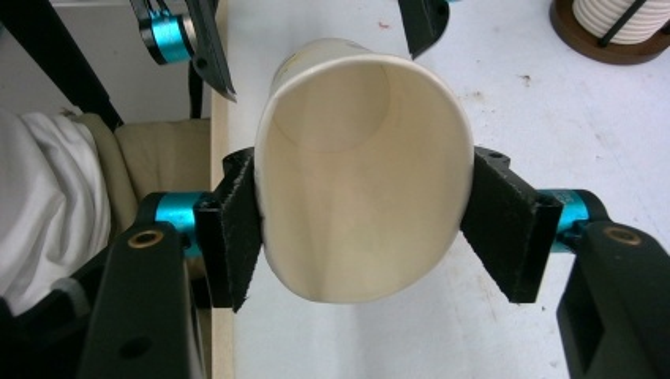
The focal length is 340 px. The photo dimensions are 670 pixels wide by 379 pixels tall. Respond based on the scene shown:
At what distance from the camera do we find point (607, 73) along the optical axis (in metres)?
0.302

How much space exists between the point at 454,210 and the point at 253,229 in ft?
0.188

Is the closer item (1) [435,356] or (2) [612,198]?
(1) [435,356]

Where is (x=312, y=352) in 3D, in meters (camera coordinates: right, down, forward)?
(-0.014, 0.100, 0.209)

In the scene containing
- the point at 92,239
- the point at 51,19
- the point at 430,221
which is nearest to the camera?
the point at 430,221

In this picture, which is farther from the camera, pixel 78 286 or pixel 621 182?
pixel 621 182

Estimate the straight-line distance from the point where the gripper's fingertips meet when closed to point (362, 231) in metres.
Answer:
0.013

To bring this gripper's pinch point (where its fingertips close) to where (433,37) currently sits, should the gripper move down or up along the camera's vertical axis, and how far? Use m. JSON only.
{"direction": "up", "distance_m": 0.065}

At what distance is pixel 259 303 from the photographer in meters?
0.221

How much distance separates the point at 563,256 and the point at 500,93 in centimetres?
14.1

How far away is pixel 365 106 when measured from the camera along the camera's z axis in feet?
0.466

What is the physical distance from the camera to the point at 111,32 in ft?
3.717

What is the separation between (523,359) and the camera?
0.208 m

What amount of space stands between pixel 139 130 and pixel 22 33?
17.1 cm

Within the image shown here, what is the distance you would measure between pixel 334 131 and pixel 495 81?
21.3 cm

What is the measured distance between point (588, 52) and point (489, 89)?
102mm

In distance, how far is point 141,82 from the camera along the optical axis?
1.036 meters

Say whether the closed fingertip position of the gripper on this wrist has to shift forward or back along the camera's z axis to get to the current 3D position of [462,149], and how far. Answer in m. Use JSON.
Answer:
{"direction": "back", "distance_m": 0.018}

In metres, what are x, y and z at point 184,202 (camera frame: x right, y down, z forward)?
(-0.033, 0.003, 0.076)

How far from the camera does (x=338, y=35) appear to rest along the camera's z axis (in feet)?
1.041

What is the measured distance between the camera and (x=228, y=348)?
0.210 meters

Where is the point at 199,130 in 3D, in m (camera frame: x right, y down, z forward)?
(-0.154, -0.067, 0.393)

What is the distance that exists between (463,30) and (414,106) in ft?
0.851

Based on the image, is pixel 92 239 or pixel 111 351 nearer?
pixel 111 351

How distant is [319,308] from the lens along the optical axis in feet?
0.720

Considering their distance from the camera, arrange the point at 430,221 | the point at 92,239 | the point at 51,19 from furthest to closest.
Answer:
the point at 51,19 → the point at 92,239 → the point at 430,221

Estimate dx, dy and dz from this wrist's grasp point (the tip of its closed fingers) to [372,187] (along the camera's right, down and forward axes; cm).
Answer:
(0.6, -0.7, 2.5)
